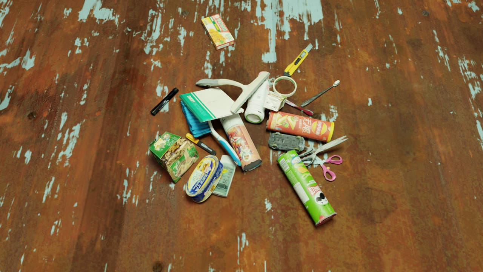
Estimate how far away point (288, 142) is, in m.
1.123
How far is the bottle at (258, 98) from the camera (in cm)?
121.5
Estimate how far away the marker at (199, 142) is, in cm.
115.7
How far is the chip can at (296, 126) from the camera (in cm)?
115.6
